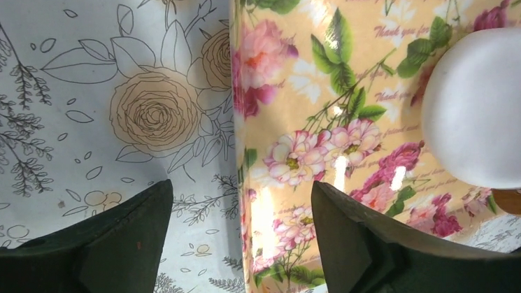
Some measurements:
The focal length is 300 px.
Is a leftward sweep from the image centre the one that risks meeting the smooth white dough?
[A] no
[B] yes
[A]
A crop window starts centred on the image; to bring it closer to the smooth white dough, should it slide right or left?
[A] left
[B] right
[B]
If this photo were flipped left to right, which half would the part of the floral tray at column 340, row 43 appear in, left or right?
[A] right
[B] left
[B]
